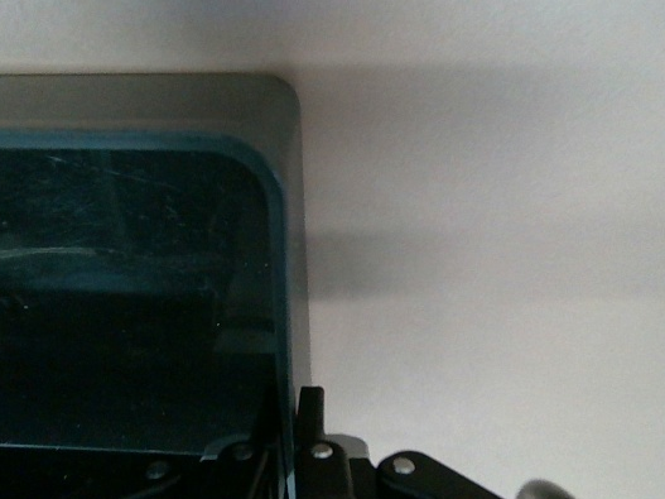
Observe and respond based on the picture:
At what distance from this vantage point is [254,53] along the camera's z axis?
171 mm

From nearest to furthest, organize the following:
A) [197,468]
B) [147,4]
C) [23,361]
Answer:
[197,468]
[147,4]
[23,361]

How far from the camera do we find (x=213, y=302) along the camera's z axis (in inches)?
8.39

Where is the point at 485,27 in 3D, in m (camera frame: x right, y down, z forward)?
(0.053, -0.078, 0.168)

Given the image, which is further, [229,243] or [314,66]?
[229,243]

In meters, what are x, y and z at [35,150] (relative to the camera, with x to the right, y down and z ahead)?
(-0.113, -0.037, 0.182)

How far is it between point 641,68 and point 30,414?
1.018 ft

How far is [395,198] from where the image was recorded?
19.7 centimetres

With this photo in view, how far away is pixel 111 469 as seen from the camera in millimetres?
248

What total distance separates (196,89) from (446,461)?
0.753ft

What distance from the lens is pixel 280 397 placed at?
0.141 meters

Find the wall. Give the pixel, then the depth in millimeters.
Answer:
[449,308], 221 millimeters

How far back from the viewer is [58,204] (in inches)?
7.60

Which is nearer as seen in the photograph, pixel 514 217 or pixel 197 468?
pixel 197 468

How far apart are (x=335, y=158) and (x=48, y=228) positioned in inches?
4.78

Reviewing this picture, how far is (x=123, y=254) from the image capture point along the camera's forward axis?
20.4 centimetres

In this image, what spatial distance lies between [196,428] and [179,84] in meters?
0.170

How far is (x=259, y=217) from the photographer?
7.60 inches
